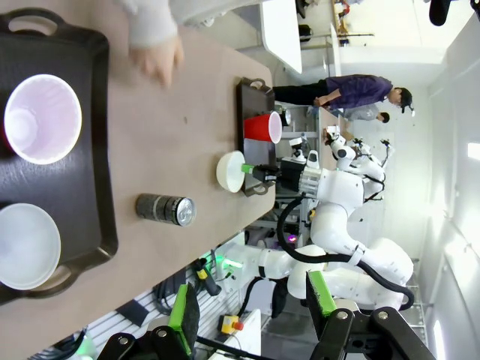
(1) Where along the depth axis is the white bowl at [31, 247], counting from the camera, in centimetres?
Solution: 31.7 cm
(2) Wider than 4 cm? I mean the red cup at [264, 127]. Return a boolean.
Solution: true
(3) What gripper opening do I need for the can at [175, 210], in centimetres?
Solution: 5.1 cm
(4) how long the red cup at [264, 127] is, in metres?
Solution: 0.140 m
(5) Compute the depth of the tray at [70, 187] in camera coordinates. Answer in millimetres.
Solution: 403 mm
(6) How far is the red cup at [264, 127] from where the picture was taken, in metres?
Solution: 0.940 m
